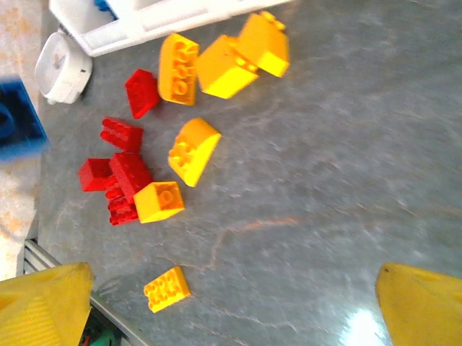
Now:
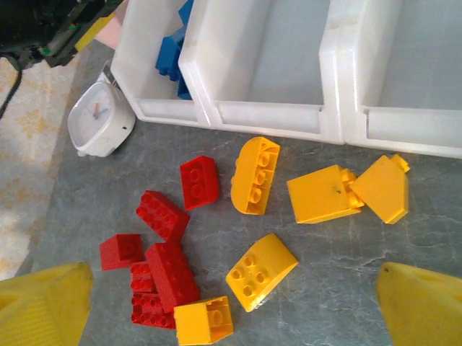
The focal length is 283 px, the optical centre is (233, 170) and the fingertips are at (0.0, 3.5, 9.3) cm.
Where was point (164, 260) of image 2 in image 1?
[123, 164]
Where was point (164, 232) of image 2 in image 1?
[122, 145]
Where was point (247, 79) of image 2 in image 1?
out of view
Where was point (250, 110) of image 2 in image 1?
[160, 9]
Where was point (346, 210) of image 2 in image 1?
[234, 68]
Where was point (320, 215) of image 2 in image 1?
[218, 79]
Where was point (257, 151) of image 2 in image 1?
[172, 47]
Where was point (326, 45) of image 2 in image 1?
out of view
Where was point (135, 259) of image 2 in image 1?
[107, 176]
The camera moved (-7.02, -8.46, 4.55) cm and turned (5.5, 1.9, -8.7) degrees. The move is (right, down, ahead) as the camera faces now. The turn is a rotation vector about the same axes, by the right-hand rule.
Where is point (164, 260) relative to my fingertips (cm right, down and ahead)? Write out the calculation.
In image 1: (123, 164)
Lens distortion: small
Corrected for the turn = (123, 164) rotated by (-5.5, -1.9, 8.7) degrees = (112, 174)
Disparity in y = 174 − 260 = -86 px
Pixels from centre = 174 − 170 = 4 px
Depth = (focal length × move down − pixels from centre × move ahead) ÷ disparity = (283 × (-8.46) − 4 × 4.55) ÷ (-86) = (-2394.18 − 18.2) ÷ (-86) = -2412.38 ÷ (-86) = 28.1 cm
Right of the camera = (x − centre x) × depth ÷ focal length = (164 − 233) × 28.1 ÷ 283 = -6.9 cm
Down from the camera = (y − centre y) × depth ÷ focal length = (260 − 170) × 28.1 ÷ 283 = 8.9 cm
From the fingertips = (right, down, depth) − fingertips = (-6.9, 8.9, 28.1) − (0.0, 3.5, 9.3) = (-6.9, 5.4, 18.8) cm
Would closing now pinch that exact spot? no
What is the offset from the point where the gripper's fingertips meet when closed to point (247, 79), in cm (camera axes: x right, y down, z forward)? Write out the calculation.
In image 1: out of view, so can't triangulate
Depth ≈ 27.5 cm
Right of the camera = (x − centre x) × depth ÷ focal length = (247 − 233) × 27.5 ÷ 283 = 1.4 cm
Down from the camera = (y − centre y) × depth ÷ focal length = (79 − 170) × 27.5 ÷ 283 = -8.8 cm
From the fingertips = (right, down, depth) − fingertips = (1.4, -8.8, 27.5) − (0.0, 3.5, 9.3) = (1.4, -12.3, 18.2) cm
Would closing now pinch that exact spot? no
